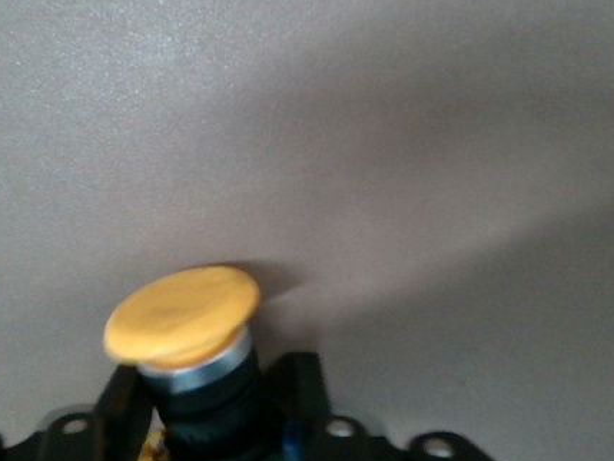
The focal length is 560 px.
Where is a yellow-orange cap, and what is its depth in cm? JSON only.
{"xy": [183, 317], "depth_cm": 13.5}
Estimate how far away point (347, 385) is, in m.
0.16
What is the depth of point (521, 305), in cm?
14.5
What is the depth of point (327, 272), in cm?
15.0
